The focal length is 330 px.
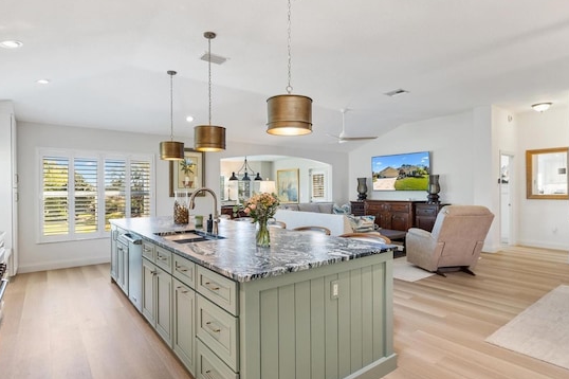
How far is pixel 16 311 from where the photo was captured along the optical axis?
3523 millimetres

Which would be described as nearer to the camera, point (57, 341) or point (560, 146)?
point (57, 341)

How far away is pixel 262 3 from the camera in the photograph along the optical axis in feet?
8.92

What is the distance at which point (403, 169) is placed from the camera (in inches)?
313

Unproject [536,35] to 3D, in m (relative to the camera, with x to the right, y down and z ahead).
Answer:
(2.52, -1.54, 3.42)

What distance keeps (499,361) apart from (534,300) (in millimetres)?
1753

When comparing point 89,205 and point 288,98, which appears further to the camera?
point 89,205

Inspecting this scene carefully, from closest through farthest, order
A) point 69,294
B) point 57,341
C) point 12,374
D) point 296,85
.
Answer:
point 12,374 < point 57,341 < point 69,294 < point 296,85

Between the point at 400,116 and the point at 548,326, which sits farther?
the point at 400,116

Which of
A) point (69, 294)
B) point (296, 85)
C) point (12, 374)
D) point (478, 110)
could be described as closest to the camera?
point (12, 374)

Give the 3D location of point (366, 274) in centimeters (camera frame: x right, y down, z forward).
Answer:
(54, 56, 220)

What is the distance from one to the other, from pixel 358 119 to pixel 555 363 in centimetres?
560

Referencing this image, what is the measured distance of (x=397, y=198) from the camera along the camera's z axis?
8.13 m

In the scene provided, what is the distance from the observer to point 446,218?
4.45m

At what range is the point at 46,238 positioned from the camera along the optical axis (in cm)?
548

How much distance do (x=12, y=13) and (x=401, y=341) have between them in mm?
3912

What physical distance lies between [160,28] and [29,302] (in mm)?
3456

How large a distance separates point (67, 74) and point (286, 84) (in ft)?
9.34

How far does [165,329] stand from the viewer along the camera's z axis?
8.62 ft

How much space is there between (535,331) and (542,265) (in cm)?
311

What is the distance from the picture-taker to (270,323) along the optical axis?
1732 millimetres

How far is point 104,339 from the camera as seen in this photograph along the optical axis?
2.88m

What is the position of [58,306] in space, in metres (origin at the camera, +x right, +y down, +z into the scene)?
(-2.57, 1.33, 3.71)
